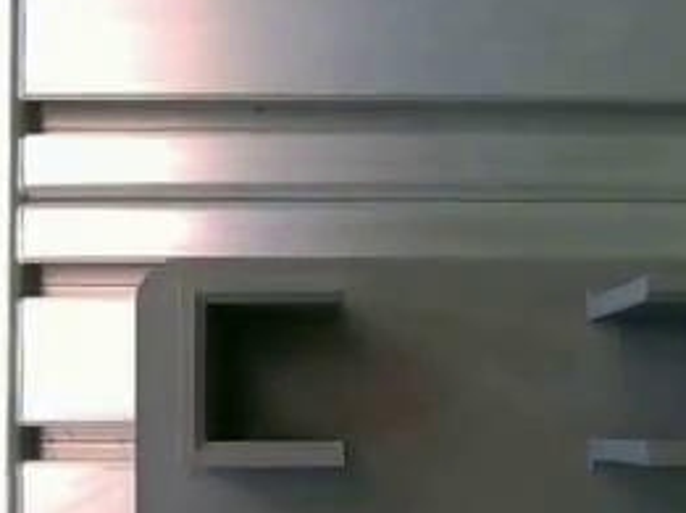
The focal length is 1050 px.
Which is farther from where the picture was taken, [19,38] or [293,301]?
[19,38]

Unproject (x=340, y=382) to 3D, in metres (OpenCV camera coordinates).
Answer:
(-0.001, 0.030, 0.246)

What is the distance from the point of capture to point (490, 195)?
0.262 m

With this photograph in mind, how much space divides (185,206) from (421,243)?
0.192 ft

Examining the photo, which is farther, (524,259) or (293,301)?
(524,259)

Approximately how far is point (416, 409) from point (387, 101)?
0.076 metres

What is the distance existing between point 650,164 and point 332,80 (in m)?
0.081

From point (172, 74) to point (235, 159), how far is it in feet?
0.084

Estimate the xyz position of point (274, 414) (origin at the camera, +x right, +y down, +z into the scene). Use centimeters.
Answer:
(-1.6, 3.7, 24.5)

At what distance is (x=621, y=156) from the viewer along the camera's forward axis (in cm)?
26.5

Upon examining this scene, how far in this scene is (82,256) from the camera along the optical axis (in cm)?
25.5

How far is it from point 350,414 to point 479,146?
2.89 inches

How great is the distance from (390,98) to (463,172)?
0.083 feet

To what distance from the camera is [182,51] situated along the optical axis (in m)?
0.262

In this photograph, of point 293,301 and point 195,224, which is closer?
point 293,301

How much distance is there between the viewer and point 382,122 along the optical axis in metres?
0.264

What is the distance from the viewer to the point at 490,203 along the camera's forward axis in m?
0.261

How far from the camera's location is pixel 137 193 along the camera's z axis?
25.9 cm

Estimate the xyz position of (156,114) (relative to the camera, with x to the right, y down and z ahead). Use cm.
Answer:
(-4.6, -3.4, 26.2)

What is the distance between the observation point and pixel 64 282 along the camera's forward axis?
255 mm

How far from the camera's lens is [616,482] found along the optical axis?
246 millimetres
